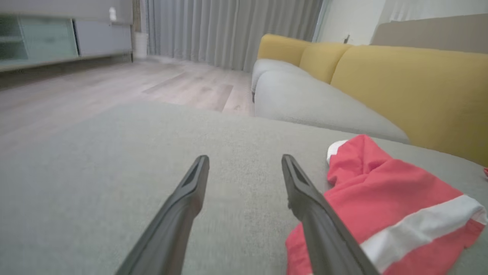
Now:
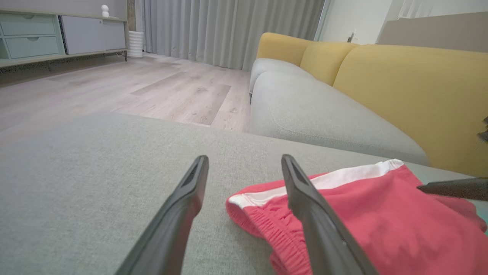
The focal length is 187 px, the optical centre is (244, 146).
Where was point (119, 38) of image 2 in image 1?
[126, 39]
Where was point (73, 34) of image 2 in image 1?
[84, 36]
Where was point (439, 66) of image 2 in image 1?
[421, 63]
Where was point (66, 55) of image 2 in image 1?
[79, 56]
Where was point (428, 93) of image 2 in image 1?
[411, 87]
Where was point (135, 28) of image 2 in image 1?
[140, 30]
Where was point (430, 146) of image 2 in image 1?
[413, 132]
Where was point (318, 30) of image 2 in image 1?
[316, 32]
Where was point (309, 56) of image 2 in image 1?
[307, 56]
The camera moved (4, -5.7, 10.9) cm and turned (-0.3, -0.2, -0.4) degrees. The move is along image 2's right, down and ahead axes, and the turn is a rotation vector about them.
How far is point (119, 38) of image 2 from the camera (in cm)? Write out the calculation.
Match in image 1: (126, 39)
Lens distortion: small
Without the rotation = (126, 39) rotated by (0.3, 0.2, 0.4) degrees = (127, 37)
Shift in x = 127 - 119 = 8 px, too small to triangulate
Depth ≈ 225.9 cm
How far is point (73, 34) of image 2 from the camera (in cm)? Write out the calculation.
Match in image 1: (84, 36)
Lens distortion: too large to triangulate
Depth ≈ 161.8 cm
